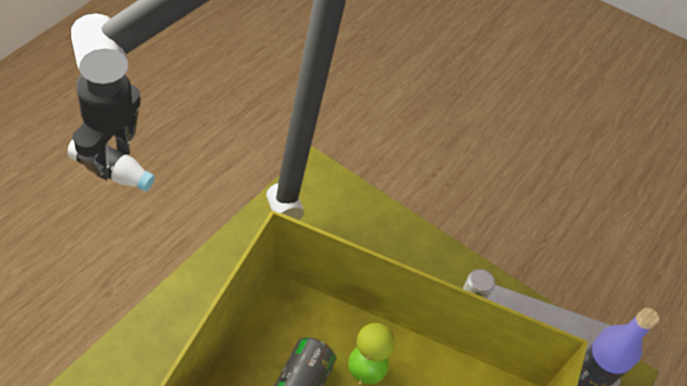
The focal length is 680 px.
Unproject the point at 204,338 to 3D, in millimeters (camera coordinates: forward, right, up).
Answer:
(1150, -233, -245)

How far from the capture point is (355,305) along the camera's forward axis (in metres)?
1.387

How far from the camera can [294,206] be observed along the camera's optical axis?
4.400 feet

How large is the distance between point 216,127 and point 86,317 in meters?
0.900

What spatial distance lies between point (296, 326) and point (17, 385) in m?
1.187

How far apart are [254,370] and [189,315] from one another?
17.7 cm

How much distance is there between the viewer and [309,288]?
1.408m

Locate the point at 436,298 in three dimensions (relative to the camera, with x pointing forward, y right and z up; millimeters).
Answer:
(1234, 168, -192)

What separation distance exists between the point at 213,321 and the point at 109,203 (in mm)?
1474

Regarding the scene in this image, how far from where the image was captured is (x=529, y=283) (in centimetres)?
240.8

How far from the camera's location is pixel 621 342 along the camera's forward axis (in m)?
1.139

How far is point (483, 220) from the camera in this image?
2557 millimetres

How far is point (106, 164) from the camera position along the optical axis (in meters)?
1.062

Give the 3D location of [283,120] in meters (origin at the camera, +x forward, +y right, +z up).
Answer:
(2.782, -0.240, 0.293)

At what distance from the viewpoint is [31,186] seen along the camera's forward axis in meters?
2.507

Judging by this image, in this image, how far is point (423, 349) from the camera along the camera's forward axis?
134.5 centimetres

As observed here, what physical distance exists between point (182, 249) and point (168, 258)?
57 mm
